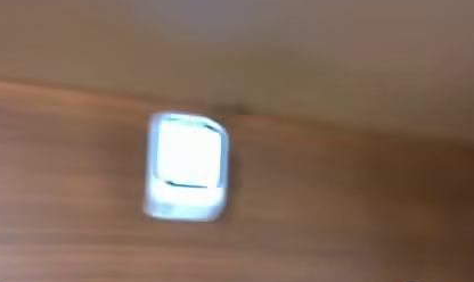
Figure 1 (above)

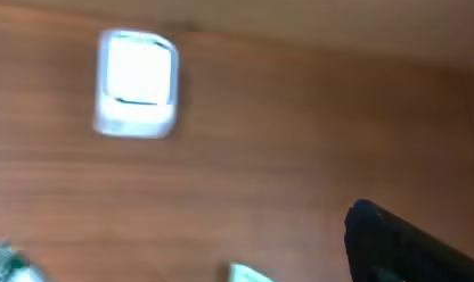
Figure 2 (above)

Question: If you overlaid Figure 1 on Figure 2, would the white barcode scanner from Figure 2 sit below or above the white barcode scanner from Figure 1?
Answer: Above

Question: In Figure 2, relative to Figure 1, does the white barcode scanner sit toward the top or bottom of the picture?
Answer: Top

